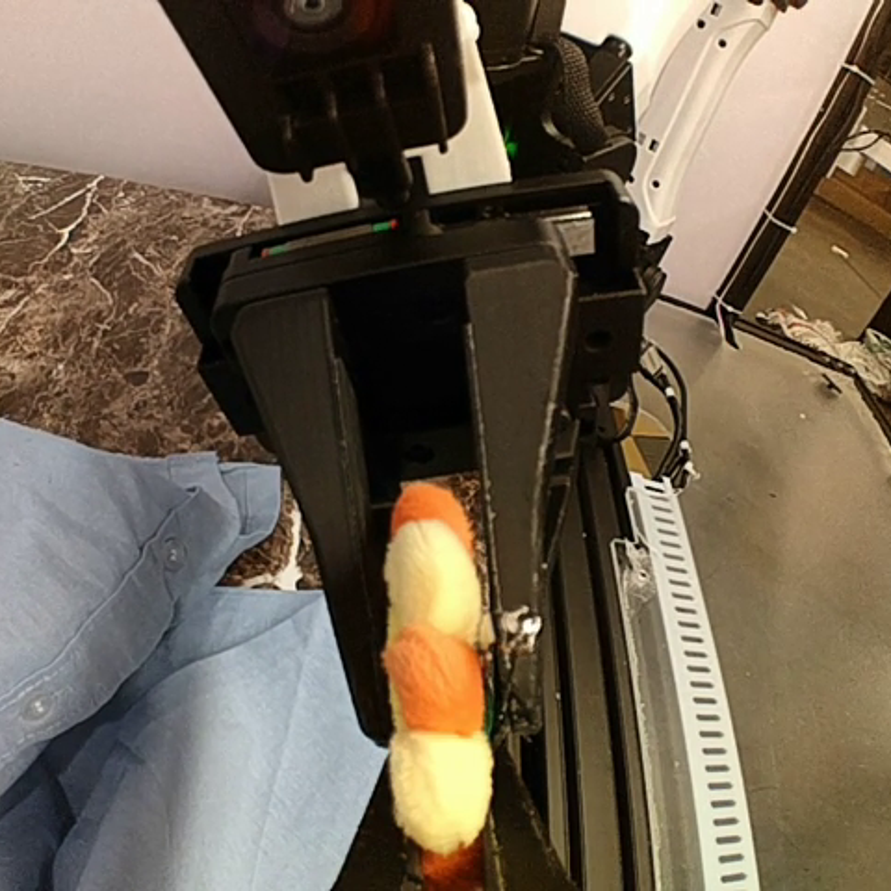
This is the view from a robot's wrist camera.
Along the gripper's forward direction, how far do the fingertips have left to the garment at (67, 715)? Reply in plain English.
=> The garment at (67, 715) lies ahead of the gripper tips, along the gripper axis, by 5.4cm.
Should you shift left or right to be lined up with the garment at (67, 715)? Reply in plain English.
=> The side of the gripper that the garment at (67, 715) is on is the left.
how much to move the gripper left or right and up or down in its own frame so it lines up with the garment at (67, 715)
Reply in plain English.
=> Aligning the claw with the garment at (67, 715) in the gripper's frame takes 11.3cm to the left and 5.9cm down.
